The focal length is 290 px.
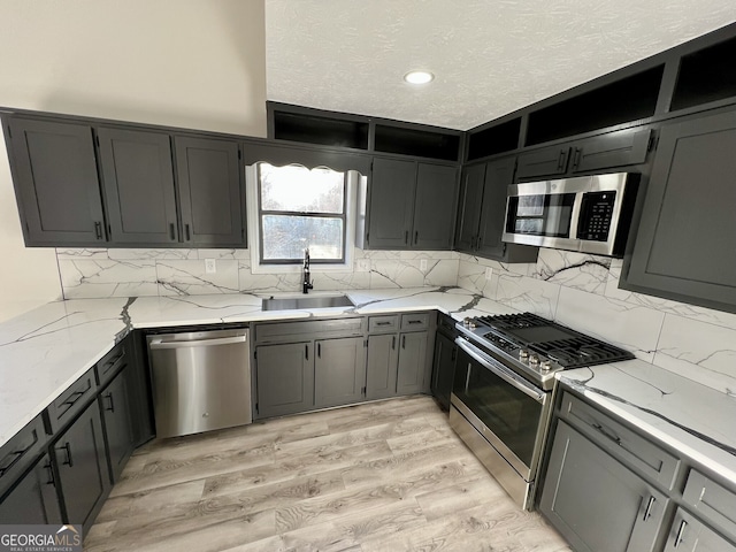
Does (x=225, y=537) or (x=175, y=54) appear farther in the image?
(x=175, y=54)

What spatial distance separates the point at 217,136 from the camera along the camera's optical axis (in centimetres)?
211

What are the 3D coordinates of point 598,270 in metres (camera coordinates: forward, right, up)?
(1.92, 1.50, 0.03)

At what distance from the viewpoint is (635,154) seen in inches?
57.9

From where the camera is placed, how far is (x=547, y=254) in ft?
7.43

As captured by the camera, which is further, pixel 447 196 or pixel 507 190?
pixel 447 196

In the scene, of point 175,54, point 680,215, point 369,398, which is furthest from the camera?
point 369,398

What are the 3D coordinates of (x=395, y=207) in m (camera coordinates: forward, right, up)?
(2.67, 0.24, 0.62)

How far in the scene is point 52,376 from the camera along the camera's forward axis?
1.25 meters

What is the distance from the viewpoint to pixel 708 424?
1.17 m

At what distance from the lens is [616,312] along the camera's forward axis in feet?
5.97

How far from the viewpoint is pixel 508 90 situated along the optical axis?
186 cm

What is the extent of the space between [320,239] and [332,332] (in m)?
1.02

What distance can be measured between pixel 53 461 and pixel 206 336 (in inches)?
35.4

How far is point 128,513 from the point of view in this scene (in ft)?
5.34

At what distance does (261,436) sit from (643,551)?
7.21 feet

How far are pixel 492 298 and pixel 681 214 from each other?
63.8 inches

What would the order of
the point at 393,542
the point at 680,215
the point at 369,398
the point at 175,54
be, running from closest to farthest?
the point at 680,215 → the point at 393,542 → the point at 175,54 → the point at 369,398

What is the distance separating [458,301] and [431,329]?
37 centimetres

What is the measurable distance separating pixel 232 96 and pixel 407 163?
1.44m

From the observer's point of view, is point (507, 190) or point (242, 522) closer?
point (242, 522)

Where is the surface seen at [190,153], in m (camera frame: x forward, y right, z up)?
(2.08, -1.25, 0.86)

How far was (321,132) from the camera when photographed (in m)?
2.58
